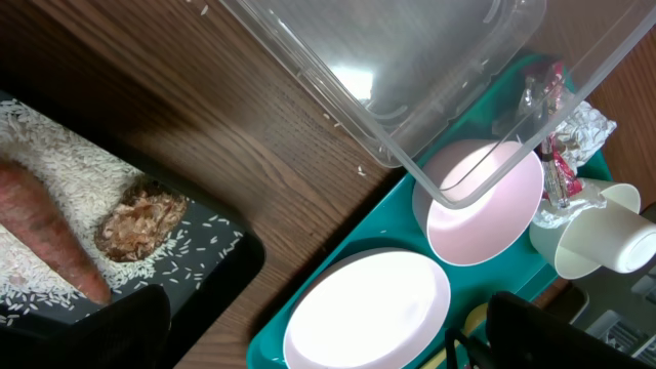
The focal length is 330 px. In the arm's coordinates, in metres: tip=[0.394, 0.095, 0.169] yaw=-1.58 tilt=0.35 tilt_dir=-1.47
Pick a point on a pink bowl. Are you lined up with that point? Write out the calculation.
Pink bowl: at (473, 232)
Spot straight below the gripper: (247, 139)
Error right in the image ≈ 0.208 m
Error up in the image ≈ -0.106 m
Image right, in the arm's axes = (cos(yaw), sin(yaw)) = (cos(-1.58), sin(-1.58)) = (-0.009, -1.000)
Image up, in the arm's axes = (-sin(yaw), cos(yaw)) = (1.000, -0.009)
Move = error right * image right + error up * image up = 0.208 * (-0.009, -1.000) + (-0.106) * (1.000, -0.009) = (-0.108, -0.207) m
Goal = tip + move = (0.394, 0.095) + (-0.108, -0.207) = (0.286, -0.112) m
Length of the move = sqrt((-0.108)^2 + (-0.207)^2) = 0.233 m
Lined up (within 0.02 m)? 0.233 >= 0.02, so no
